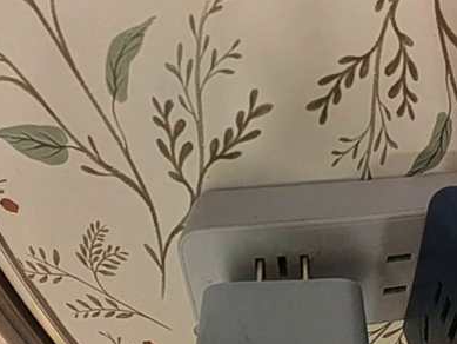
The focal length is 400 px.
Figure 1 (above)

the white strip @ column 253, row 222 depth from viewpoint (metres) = 0.11
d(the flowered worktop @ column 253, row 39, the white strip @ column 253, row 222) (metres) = 0.05
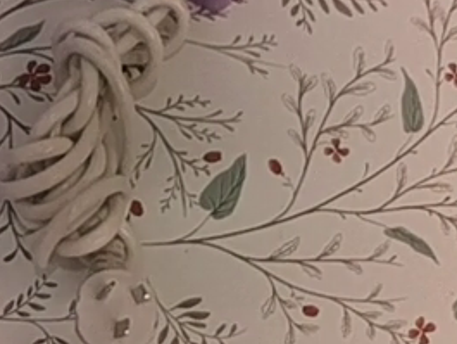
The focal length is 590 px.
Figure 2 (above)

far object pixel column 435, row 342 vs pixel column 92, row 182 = pixel column 435, row 342
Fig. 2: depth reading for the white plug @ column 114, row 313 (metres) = 0.26
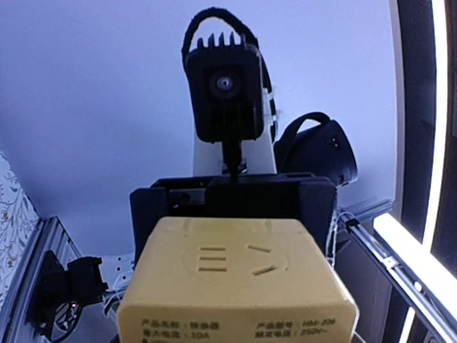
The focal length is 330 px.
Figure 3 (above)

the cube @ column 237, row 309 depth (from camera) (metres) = 0.07
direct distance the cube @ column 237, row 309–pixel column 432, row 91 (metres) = 2.68
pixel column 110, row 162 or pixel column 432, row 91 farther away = pixel column 432, row 91
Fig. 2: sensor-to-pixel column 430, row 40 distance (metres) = 0.31
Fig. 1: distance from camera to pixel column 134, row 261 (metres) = 0.15
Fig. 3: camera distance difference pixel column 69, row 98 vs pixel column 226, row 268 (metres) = 0.54
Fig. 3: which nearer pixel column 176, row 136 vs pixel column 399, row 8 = pixel column 176, row 136
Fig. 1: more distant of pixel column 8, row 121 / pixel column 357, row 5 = pixel column 8, row 121
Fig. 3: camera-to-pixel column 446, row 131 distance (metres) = 1.88
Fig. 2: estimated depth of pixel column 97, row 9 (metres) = 0.28
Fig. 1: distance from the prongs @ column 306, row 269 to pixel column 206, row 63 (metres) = 0.07
